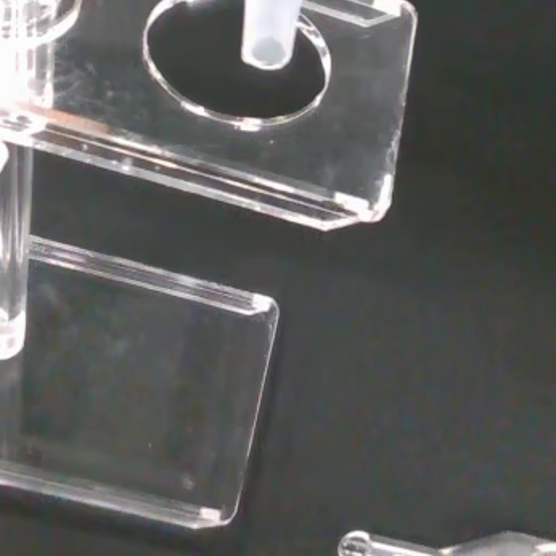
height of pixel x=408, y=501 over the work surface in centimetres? Around 0.0 cm.
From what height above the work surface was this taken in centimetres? Around 35.8 cm.
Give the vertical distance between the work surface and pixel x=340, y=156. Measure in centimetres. Around 18.7 cm.
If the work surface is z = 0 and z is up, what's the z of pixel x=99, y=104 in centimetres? Around 18.3 cm.
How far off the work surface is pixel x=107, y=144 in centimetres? Around 18.0 cm.
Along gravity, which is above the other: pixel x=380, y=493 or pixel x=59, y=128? Pixel x=59, y=128.
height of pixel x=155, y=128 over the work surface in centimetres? Around 18.4 cm.
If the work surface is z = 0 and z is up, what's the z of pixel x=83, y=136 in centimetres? Around 18.0 cm.
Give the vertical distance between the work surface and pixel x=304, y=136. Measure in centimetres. Around 18.7 cm.
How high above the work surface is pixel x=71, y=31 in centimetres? Around 18.5 cm.
